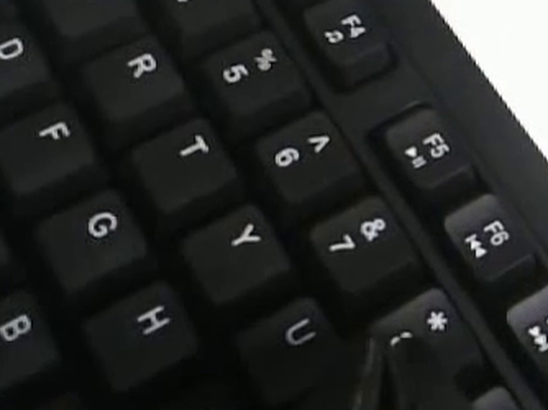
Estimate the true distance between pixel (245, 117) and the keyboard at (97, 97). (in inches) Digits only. 1.0
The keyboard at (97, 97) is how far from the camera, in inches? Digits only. 5.8
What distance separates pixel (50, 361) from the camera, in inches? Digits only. 5.1
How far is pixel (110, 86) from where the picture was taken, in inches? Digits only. 5.8
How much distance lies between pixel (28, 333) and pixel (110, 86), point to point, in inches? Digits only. 1.8
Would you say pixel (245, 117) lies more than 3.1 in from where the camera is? yes
